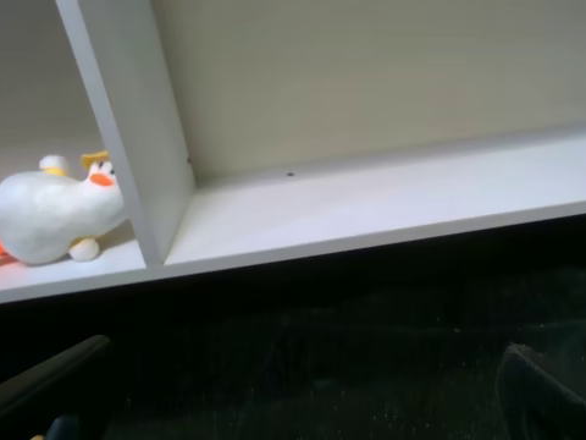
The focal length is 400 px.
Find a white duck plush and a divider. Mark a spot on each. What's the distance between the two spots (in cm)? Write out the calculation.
White duck plush: at (50, 209), depth ≈ 29.8 cm
Divider: at (110, 25), depth ≈ 26.4 cm
Offset across the image ≈ 13.6 cm
Depth offset = 29.8 - 26.4 = 3.4 cm
Total distance = √(offset across the image² + depth offset²) = √(13.6² + 3.4²) = 14.0 cm
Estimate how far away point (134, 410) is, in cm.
30.5
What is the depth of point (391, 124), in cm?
44.3
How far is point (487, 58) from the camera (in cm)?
42.2
